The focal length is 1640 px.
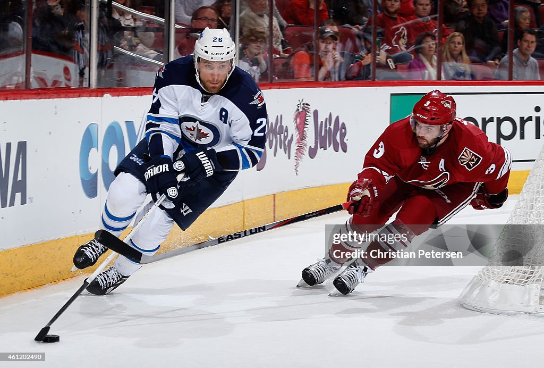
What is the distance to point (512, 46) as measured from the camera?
1513cm

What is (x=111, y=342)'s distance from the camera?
19.7 ft

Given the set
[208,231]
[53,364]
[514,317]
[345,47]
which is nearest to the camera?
[53,364]

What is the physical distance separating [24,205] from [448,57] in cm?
768

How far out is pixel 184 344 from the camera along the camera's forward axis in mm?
6031

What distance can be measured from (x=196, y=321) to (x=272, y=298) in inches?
36.0

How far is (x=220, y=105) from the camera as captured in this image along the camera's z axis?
7.21 meters

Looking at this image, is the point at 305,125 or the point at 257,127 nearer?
the point at 257,127

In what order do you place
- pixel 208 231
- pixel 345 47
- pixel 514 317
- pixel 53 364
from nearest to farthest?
pixel 53 364
pixel 514 317
pixel 208 231
pixel 345 47

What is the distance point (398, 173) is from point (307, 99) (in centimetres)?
441

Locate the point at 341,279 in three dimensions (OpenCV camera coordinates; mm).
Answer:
(322, 445, 7605)

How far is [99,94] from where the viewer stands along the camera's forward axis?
27.8 ft

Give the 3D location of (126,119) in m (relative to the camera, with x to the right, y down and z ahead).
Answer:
(-0.79, -0.35, 8.91)

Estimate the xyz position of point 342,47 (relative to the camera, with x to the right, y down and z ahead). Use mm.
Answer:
(568, -1100, 13227)

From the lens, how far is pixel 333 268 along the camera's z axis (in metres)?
8.05

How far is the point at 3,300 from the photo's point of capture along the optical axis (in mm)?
7156

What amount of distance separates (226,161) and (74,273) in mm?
1463

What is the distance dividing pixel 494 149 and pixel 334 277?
1.03 m

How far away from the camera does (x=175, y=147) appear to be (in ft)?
24.3

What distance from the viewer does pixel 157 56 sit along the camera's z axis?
10102 millimetres

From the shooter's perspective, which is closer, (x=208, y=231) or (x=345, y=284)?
(x=345, y=284)

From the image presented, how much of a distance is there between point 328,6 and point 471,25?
238 centimetres

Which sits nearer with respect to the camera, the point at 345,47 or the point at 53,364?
the point at 53,364
